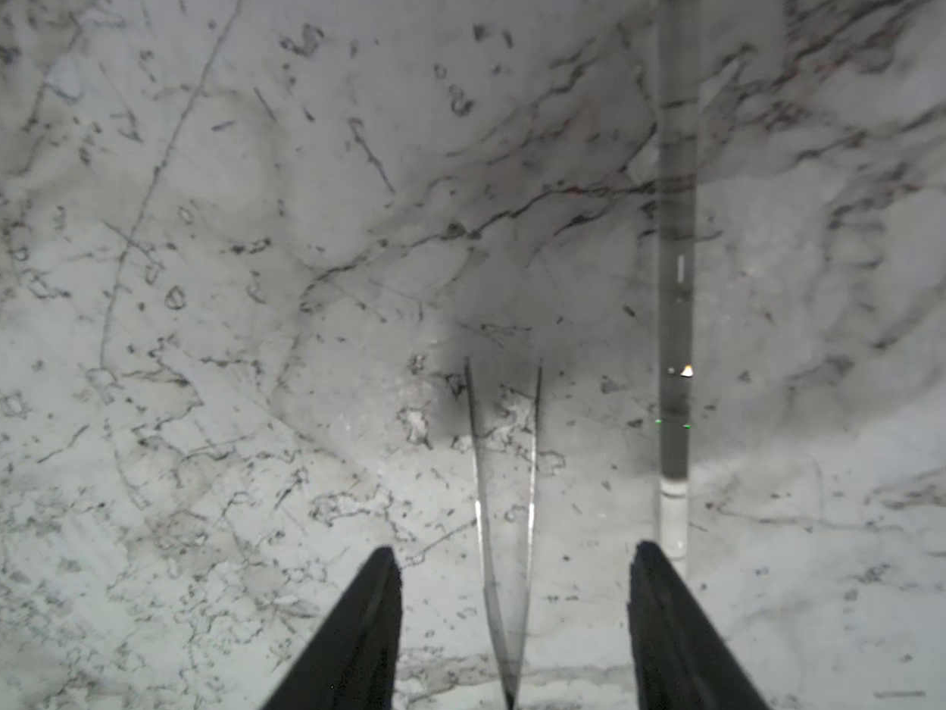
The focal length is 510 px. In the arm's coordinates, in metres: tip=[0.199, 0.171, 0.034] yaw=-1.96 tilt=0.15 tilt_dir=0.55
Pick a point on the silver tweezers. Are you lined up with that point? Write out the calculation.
Silver tweezers: pixel (510, 680)
Spot straight below the gripper: (513, 488)
Offset right in the picture ≈ 0.000 m
Offset up in the picture ≈ -0.065 m
Picture right, in the arm's axes = (cos(yaw), sin(yaw)) = (cos(-1.96), sin(-1.96)) = (-0.379, -0.925)
Picture up, in the arm's axes = (-sin(yaw), cos(yaw)) = (0.925, -0.379)
Move = offset right * picture right + offset up * picture up = 0.000 * (-0.379, -0.925) + (-0.065) * (0.925, -0.379) = (-0.060, 0.025) m
New position = tip + move = (0.199, 0.171) + (-0.060, 0.025) = (0.139, 0.196) m
Distance to move = sqrt((-0.060)^2 + 0.025^2) = 0.065 m
Lined up (within 0.02 m)? 0.065 >= 0.02, so no
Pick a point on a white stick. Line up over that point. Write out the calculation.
White stick: pixel (676, 248)
Spot straight below the gripper: (513, 488)
Offset right in the picture ≈ 0.029 m
Offset up in the picture ≈ 0.054 m
Picture right, in the arm's axes = (cos(yaw), sin(yaw)) = (cos(-1.96), sin(-1.96)) = (-0.379, -0.925)
Picture up, in the arm's axes = (-sin(yaw), cos(yaw)) = (0.925, -0.379)
Move = offset right * picture right + offset up * picture up = 0.029 * (-0.379, -0.925) + 0.054 * (0.925, -0.379) = (0.039, -0.047) m
New position = tip + move = (0.199, 0.171) + (0.039, -0.047) = (0.238, 0.124) m
Distance to move = sqrt(0.039^2 + (-0.047)^2) = 0.061 m
Lined up before the move (within 0.02 m)? 0.061 >= 0.02, so no
